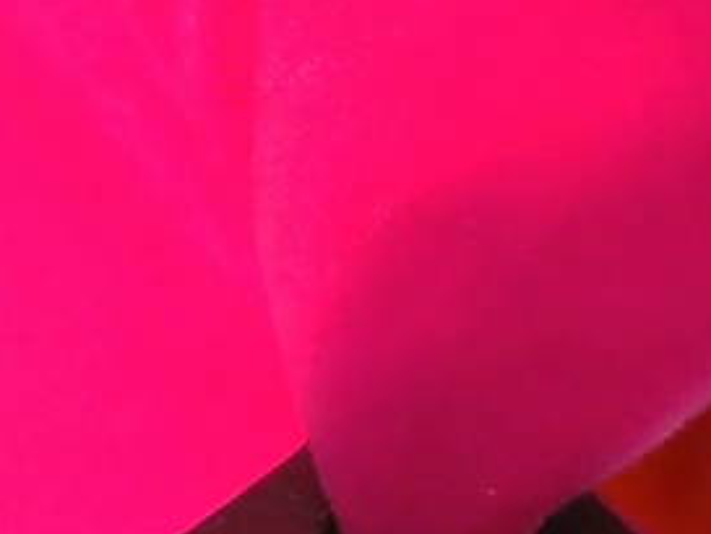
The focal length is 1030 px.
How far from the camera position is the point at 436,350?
0.096 metres

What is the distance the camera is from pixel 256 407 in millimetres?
176

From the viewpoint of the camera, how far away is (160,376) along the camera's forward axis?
0.183 meters

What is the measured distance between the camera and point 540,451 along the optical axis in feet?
0.311

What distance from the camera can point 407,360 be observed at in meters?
0.096

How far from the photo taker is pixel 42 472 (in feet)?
0.612

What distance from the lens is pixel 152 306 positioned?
0.184m

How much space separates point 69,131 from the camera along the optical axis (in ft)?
0.616

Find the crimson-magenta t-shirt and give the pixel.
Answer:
(535, 32)

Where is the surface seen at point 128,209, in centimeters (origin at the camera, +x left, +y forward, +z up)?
(3.9, 18.4, 1.0)

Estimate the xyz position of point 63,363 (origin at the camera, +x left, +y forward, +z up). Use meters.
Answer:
(0.051, 0.188, -0.017)

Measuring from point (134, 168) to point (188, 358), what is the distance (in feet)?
0.112
